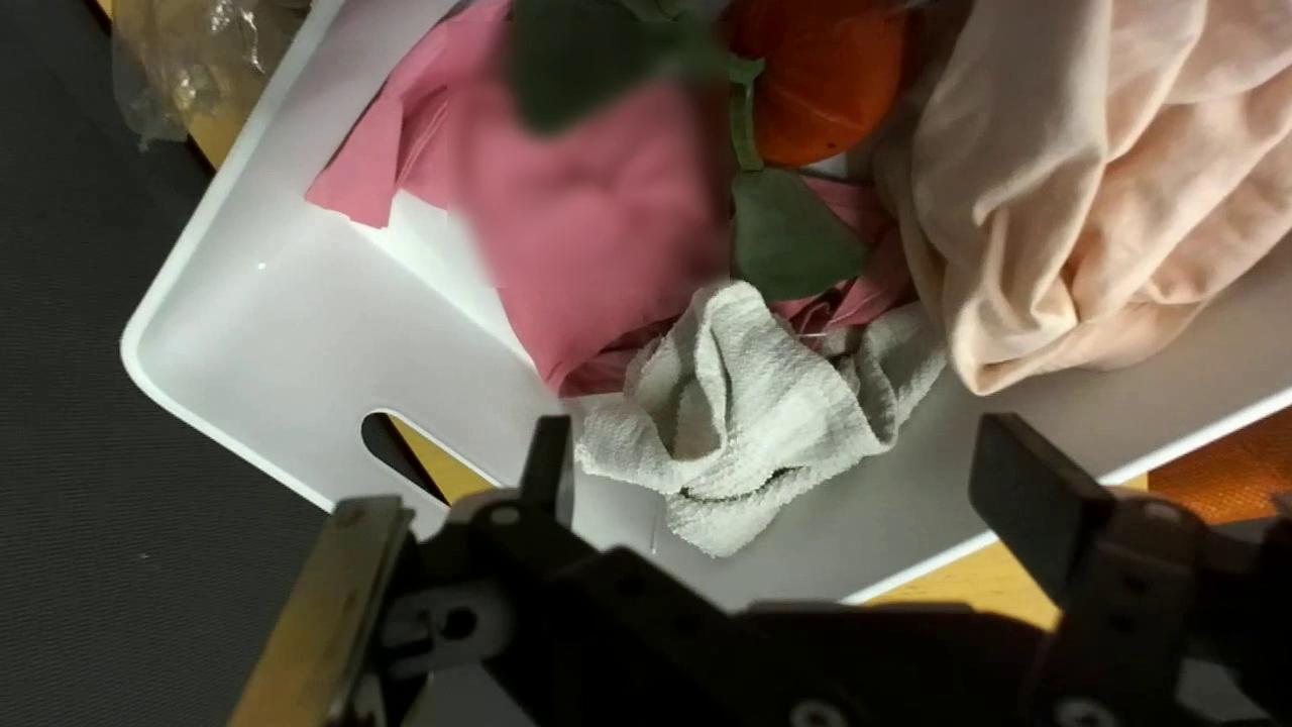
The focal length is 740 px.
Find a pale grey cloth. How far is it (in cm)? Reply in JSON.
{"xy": [756, 403], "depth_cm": 31.6}
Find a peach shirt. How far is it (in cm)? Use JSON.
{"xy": [1111, 203], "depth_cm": 22.6}
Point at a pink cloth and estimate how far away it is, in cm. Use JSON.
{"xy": [595, 203], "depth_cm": 36.8}
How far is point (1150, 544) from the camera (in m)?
0.109
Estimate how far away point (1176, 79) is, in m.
0.203
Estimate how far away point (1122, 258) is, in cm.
23.2
